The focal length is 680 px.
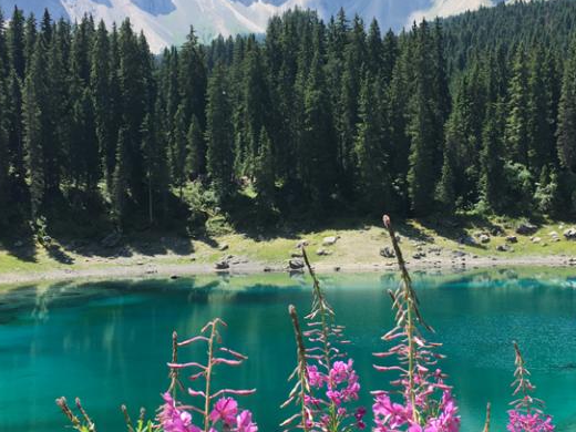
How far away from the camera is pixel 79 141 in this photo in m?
78.8

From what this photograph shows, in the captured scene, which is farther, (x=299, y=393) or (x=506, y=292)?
(x=506, y=292)

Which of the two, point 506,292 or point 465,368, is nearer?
point 465,368

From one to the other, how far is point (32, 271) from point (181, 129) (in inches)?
982

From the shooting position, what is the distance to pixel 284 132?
80098 mm

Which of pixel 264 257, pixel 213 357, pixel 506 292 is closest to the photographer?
pixel 213 357

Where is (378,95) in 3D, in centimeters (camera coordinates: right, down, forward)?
(1044, -1383, 7759)

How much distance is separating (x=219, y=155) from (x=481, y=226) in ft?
99.1

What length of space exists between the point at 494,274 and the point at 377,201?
60.1 ft

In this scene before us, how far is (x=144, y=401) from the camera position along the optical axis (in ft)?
86.2

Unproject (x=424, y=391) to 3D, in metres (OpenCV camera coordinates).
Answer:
(0.61, 0.78, 2.98)

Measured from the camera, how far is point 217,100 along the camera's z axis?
7849 centimetres

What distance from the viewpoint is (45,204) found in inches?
2922

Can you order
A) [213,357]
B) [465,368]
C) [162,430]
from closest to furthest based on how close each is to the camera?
[213,357]
[162,430]
[465,368]

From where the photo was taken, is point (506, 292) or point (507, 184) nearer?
point (506, 292)

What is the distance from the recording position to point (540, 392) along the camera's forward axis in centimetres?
2559

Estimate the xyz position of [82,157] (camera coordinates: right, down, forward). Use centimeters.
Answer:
(-2312, -660, 7890)

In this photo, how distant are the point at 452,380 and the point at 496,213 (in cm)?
4933

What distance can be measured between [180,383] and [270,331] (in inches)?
1447

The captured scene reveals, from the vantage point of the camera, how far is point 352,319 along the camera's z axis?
42.0 meters

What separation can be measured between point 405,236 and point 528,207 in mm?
15036

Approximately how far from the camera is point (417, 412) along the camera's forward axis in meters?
2.58

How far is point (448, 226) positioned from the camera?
7195 cm
